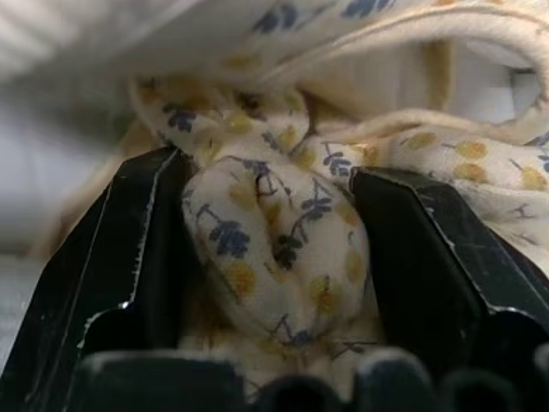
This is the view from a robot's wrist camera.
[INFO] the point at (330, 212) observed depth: 85 mm
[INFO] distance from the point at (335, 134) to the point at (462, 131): 24 mm
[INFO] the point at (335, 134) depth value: 108 mm
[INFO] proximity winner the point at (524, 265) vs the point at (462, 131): the point at (524, 265)
